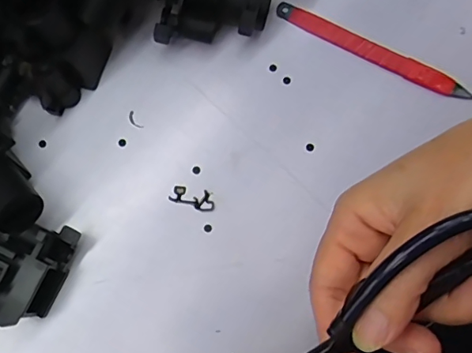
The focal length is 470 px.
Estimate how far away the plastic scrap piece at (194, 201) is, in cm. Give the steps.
Edge pixels: (173, 190), (215, 205)
Physical size ≈ 3.0 cm
Size in pixels = √((215 - 173)² + (205 - 190)²) = 45 px
Distance = focal length · physical size / size in pixels = 470 · 3.0 / 45 = 31.3 cm
